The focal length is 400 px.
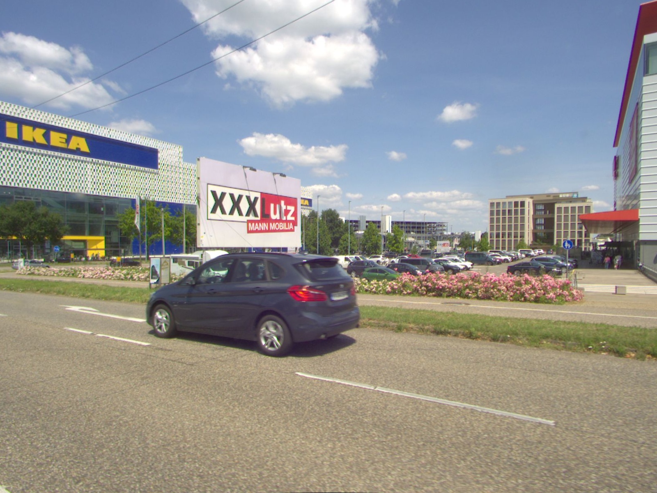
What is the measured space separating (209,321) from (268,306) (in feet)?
4.43

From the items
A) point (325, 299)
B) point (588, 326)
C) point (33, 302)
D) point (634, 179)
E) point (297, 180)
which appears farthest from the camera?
point (634, 179)

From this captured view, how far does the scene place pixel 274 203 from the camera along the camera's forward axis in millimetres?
24103

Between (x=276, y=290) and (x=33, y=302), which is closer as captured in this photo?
(x=276, y=290)

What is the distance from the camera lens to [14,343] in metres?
6.94

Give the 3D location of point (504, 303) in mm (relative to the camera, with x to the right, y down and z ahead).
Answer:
(5006, 1552, 11435)

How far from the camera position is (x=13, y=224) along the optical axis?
7094 cm

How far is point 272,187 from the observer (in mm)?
23871

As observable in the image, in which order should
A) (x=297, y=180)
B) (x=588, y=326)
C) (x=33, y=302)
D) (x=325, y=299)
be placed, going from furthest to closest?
1. (x=297, y=180)
2. (x=33, y=302)
3. (x=588, y=326)
4. (x=325, y=299)

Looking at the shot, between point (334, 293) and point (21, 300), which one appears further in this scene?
point (21, 300)

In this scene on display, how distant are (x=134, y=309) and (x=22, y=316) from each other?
2.51m

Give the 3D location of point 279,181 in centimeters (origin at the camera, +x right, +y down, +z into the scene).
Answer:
(-294, -377, 2449)

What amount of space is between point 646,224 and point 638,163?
30.7 ft

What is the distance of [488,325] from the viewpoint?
7783 mm

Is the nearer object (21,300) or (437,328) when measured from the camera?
(437,328)

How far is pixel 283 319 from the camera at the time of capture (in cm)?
602

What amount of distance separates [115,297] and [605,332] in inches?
545

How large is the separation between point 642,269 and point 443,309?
141ft

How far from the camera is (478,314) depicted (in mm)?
9242

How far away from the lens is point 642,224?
44.1 m

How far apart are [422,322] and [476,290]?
504 centimetres

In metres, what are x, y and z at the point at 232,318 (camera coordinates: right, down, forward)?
(-1.57, 1.13, 6.55)

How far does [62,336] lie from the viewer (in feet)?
25.1
